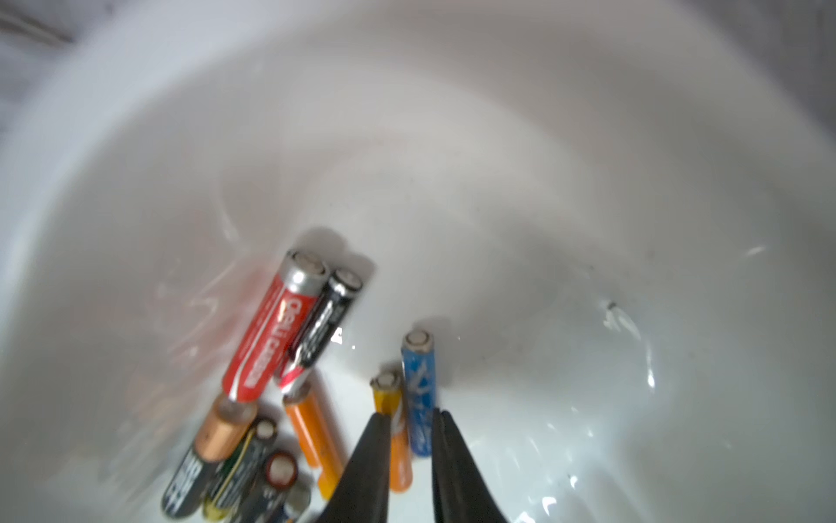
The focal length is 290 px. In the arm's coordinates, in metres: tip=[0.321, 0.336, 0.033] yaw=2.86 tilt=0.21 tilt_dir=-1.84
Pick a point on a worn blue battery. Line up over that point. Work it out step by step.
Worn blue battery: at (416, 349)
Where the gripper would land: (413, 408)
Error right in the picture: about 0.001 m
Error up in the picture: about 0.023 m
Picture right, in the arm's axes = (cos(yaw), sin(yaw)) = (cos(2.86), sin(2.86)) = (-0.961, 0.278)
Picture up, in the arm's axes = (-sin(yaw), cos(yaw)) = (-0.278, -0.961)
Move = error right * picture right + error up * picture up = 0.001 * (-0.961, 0.278) + 0.023 * (-0.278, -0.961) = (-0.007, -0.022) m
Goal = tip + move = (0.321, 0.336) + (-0.007, -0.022) = (0.314, 0.314) m
Length of the move = sqrt((-0.007)^2 + (-0.022)^2) = 0.023 m
Already lined up (within 0.02 m)? 0.023 >= 0.02, so no
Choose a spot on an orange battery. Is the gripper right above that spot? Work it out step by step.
Orange battery: at (387, 384)
Where the gripper would land: (413, 408)
Error right in the picture: about -0.009 m
Error up in the picture: about 0.009 m
Picture right, in the arm's axes = (cos(yaw), sin(yaw)) = (cos(2.86), sin(2.86)) = (-0.961, 0.278)
Picture up, in the arm's axes = (-sin(yaw), cos(yaw)) = (-0.278, -0.961)
Move = error right * picture right + error up * picture up = -0.009 * (-0.961, 0.278) + 0.009 * (-0.278, -0.961) = (0.006, -0.011) m
Goal = tip + move = (0.321, 0.336) + (0.006, -0.011) = (0.327, 0.325) m
Length of the move = sqrt(0.006^2 + (-0.011)^2) = 0.013 m
Lined up (within 0.02 m)? 0.013 < 0.02, so yes
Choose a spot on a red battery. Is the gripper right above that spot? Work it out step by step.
Red battery: at (300, 278)
Where the gripper would land: (413, 408)
Error right in the picture: about -0.033 m
Error up in the picture: about 0.047 m
Picture right, in the arm's axes = (cos(yaw), sin(yaw)) = (cos(2.86), sin(2.86)) = (-0.961, 0.278)
Picture up, in the arm's axes = (-sin(yaw), cos(yaw)) = (-0.278, -0.961)
Move = error right * picture right + error up * picture up = -0.033 * (-0.961, 0.278) + 0.047 * (-0.278, -0.961) = (0.019, -0.054) m
Goal = tip + move = (0.321, 0.336) + (0.019, -0.054) = (0.340, 0.282) m
Length of the move = sqrt(0.019^2 + (-0.054)^2) = 0.057 m
Lined up (within 0.02 m)? 0.057 >= 0.02, so no
